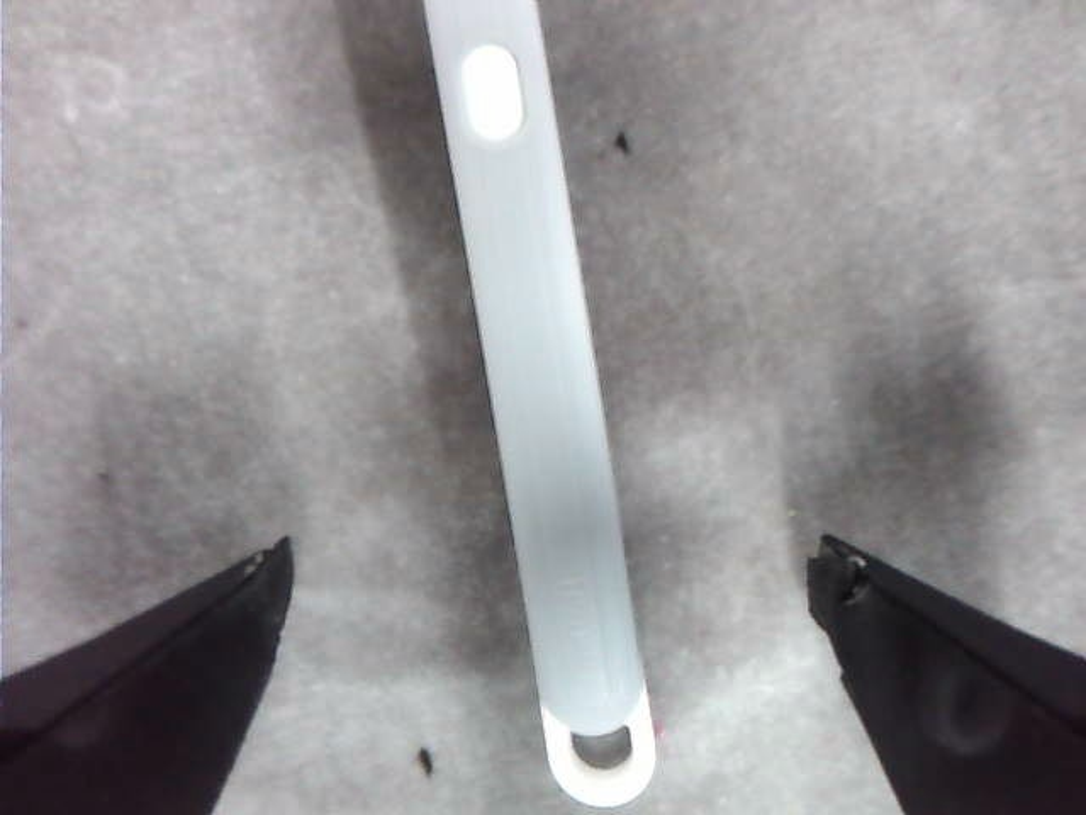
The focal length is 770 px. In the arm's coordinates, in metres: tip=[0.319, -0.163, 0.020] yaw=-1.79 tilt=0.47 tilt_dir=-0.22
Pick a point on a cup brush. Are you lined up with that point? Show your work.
Cup brush: at (535, 391)
Going straight down, the gripper lands at: (555, 564)
Error right in the picture: about -0.002 m
Error up in the picture: about 0.029 m
Picture right, in the arm's axes = (cos(yaw), sin(yaw)) = (cos(-1.79), sin(-1.79)) = (-0.217, -0.976)
Picture up, in the arm's axes = (-sin(yaw), cos(yaw)) = (0.976, -0.217)
Move = error right * picture right + error up * picture up = -0.002 * (-0.217, -0.976) + 0.029 * (0.976, -0.217) = (0.029, -0.004) m
New position = tip + move = (0.319, -0.163) + (0.029, -0.004) = (0.348, -0.167) m
Distance to move = sqrt(0.029^2 + (-0.004)^2) = 0.029 m
Lined up (within 0.02 m)? 0.029 >= 0.02, so no
